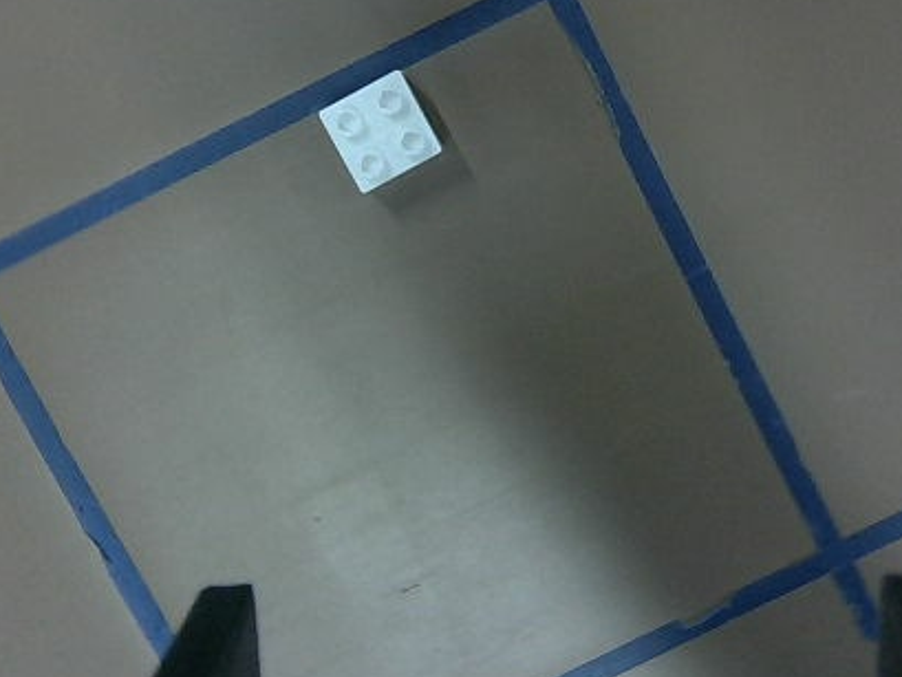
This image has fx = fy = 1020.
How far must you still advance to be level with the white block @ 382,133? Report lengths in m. 0.208 metres ahead.
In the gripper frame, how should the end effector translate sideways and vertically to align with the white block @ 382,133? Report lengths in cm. Go 4.8 centimetres left and 7.2 centimetres up.
